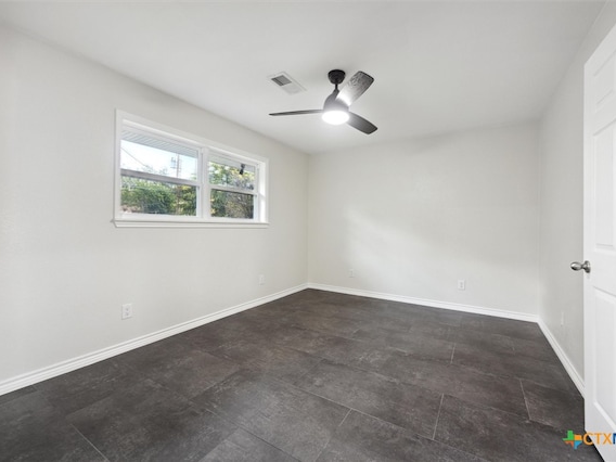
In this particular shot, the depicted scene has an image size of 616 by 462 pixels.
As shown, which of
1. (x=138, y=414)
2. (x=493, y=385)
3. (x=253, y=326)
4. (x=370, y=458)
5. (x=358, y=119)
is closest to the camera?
(x=370, y=458)

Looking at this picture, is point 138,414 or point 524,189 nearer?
point 138,414

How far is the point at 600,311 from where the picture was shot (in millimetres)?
1336

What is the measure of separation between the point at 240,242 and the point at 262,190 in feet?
3.00

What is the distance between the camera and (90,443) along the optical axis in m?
1.43

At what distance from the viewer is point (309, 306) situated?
3.88 m

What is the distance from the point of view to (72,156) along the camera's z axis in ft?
7.01

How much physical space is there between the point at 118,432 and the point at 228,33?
102 inches

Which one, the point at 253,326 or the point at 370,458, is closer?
the point at 370,458

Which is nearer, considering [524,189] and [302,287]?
[524,189]

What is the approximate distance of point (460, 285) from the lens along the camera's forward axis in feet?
12.2

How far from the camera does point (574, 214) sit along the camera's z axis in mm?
2090

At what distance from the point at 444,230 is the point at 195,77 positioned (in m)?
3.54

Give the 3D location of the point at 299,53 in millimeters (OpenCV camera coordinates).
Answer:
(-62, -1375, 2094)

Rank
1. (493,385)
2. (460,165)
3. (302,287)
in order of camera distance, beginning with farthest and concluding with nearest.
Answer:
1. (302,287)
2. (460,165)
3. (493,385)

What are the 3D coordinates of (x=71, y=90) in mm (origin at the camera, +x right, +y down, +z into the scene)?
(-1862, -1105, 2131)

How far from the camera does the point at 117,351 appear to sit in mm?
2392

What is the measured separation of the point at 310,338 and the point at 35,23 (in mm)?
3261

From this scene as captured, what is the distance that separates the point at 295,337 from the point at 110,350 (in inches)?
64.8

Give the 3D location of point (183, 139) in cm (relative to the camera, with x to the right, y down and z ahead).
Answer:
(-135, -100, 296)

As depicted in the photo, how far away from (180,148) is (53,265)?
5.26 feet

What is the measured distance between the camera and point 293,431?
151 centimetres

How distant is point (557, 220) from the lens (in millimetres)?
2501
